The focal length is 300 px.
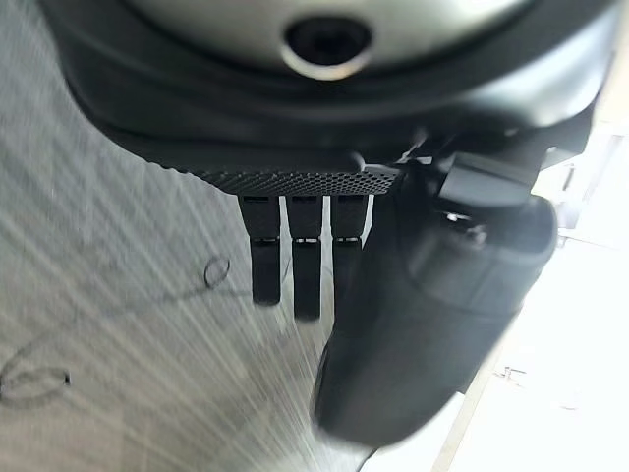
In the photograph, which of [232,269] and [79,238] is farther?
[232,269]

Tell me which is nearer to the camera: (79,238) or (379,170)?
(379,170)

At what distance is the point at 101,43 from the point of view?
0.041 metres

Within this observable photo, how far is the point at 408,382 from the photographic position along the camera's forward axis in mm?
73

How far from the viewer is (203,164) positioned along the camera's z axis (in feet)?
0.198

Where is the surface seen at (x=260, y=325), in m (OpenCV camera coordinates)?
(-0.266, 0.313, 1.183)

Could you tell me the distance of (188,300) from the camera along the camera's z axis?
33.33 inches

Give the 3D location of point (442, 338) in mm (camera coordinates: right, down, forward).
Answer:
(26, 20, 66)

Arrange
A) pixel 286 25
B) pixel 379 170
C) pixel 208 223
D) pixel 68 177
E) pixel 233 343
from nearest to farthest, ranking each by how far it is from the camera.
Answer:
pixel 286 25 < pixel 379 170 < pixel 68 177 < pixel 208 223 < pixel 233 343

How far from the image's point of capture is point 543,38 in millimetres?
38

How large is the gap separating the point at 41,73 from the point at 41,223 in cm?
25.0

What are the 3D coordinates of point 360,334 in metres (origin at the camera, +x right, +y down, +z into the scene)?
(0.008, 0.022, 0.074)

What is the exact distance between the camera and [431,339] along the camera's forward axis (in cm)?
6.6

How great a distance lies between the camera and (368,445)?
0.087 meters

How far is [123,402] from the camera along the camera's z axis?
786 millimetres

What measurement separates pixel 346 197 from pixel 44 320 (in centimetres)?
74.2

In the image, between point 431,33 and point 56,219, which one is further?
point 56,219

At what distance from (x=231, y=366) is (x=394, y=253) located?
3.949 ft

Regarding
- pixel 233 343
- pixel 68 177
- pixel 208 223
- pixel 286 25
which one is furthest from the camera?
pixel 233 343

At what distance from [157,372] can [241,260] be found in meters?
0.393

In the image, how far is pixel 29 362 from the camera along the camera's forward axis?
0.580 meters

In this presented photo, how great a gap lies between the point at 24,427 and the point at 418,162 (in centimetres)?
94.0

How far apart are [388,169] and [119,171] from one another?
69.8 centimetres
